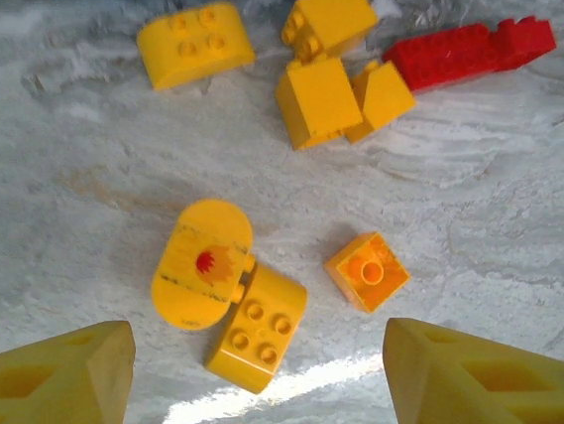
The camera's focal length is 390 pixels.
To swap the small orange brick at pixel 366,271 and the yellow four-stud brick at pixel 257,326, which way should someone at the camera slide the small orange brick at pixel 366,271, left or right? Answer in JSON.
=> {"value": "left"}
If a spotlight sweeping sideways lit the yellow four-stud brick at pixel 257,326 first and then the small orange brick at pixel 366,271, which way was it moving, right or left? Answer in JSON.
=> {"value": "right"}
